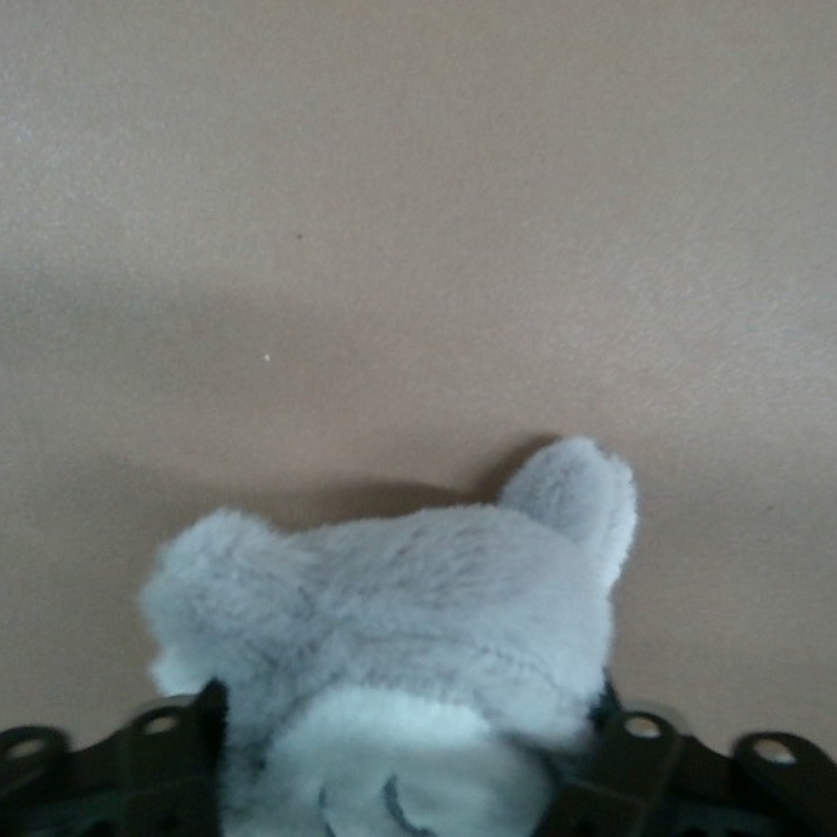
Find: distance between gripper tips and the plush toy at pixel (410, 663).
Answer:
Distance is 6.1 centimeters.
